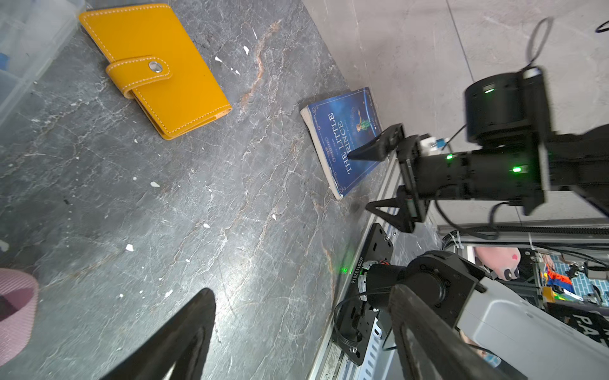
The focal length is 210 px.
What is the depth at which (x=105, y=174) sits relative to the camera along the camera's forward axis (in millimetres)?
168

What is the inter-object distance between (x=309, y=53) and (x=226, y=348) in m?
0.40

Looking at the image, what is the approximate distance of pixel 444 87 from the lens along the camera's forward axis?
0.41 m

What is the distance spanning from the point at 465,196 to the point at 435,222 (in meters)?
0.41

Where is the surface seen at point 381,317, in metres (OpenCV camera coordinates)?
(0.132, 0.217, 0.360)

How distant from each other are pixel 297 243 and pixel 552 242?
562mm

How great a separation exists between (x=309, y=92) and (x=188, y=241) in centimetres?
26.7

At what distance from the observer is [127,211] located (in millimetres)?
173

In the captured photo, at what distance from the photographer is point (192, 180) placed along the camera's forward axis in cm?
20.9

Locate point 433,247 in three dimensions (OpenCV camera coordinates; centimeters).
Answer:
(34.3, 16.5, 56.3)

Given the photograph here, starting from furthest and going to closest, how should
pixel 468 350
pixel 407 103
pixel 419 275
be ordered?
pixel 407 103 > pixel 419 275 > pixel 468 350

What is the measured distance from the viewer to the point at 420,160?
28.4cm

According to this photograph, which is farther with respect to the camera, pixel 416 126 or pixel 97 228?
pixel 416 126

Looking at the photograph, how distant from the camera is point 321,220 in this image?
316 mm

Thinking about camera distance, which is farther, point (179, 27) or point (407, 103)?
point (407, 103)

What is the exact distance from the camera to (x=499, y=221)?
515 millimetres

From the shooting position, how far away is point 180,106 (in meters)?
0.20
